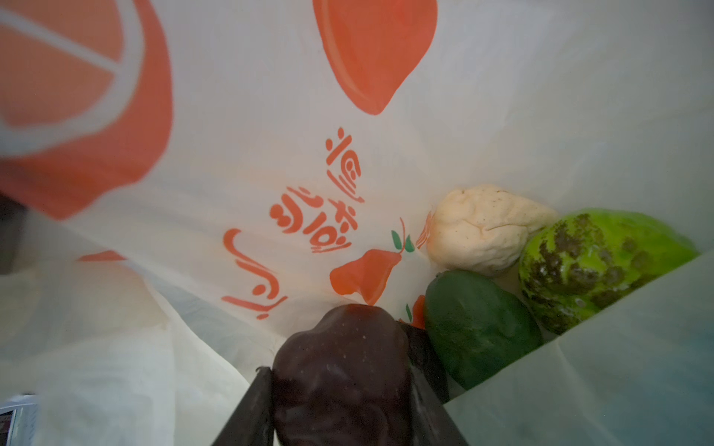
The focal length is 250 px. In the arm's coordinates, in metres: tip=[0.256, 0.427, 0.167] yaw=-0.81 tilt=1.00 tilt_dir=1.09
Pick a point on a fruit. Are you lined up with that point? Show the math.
Fruit: at (482, 327)
Where the gripper would land if it went straight down: (350, 374)
Gap right in the image: about 0.048 m
Gap up in the image: about 0.022 m
Image right, in the arm's axes = (cos(yaw), sin(yaw)) = (cos(-0.81), sin(-0.81)) = (0.689, -0.724)
Image up, in the arm's axes = (-sin(yaw), cos(yaw)) = (0.724, 0.689)
Move = gap right * image right + gap up * image up = 0.048 * (0.689, -0.724) + 0.022 * (0.724, 0.689) = (0.049, -0.020) m
Target = tip + move = (0.256, 0.427) + (0.049, -0.020) = (0.305, 0.407) m
Length of the move = sqrt(0.049^2 + (-0.020)^2) = 0.053 m
Lined up (within 0.02 m)? 0.053 >= 0.02, so no
